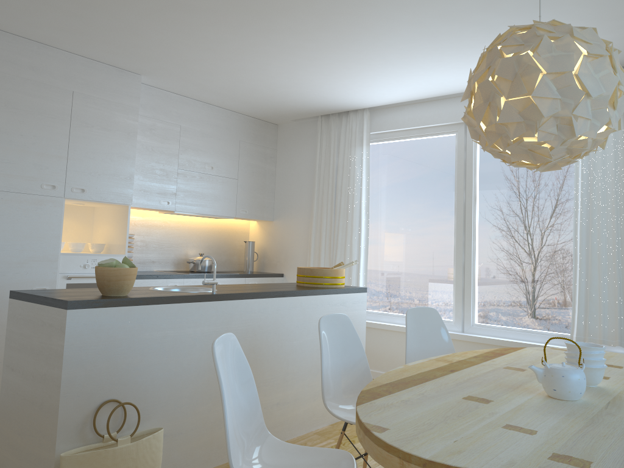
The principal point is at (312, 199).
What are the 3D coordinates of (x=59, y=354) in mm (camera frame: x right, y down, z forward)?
(-1111, 682, 2372)

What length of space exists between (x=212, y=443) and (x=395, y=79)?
315cm

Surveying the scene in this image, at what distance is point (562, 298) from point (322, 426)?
2200 mm

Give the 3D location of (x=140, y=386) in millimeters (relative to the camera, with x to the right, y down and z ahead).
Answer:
(-840, 914, 2641)

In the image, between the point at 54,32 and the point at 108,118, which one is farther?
the point at 108,118

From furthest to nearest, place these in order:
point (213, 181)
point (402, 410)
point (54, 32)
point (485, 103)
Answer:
1. point (213, 181)
2. point (54, 32)
3. point (485, 103)
4. point (402, 410)

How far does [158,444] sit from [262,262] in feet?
12.6

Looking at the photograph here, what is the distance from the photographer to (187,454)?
2.85 metres

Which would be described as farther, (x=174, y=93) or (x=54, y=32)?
(x=174, y=93)

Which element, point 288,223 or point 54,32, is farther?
point 288,223

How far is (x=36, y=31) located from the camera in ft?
12.7

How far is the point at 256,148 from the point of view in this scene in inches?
242

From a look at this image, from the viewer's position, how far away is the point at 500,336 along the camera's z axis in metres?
4.61

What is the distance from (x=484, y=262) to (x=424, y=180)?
38.6 inches

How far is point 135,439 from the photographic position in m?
2.58

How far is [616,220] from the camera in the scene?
400cm

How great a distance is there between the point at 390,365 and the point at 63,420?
3.43 metres

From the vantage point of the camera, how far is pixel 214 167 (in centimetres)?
566

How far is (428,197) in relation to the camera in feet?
17.1

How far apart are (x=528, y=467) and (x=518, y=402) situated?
0.61 m

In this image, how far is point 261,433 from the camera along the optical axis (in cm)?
204

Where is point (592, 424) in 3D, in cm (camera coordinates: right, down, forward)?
(84, 67, 162)

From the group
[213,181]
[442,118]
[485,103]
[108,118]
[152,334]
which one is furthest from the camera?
[213,181]
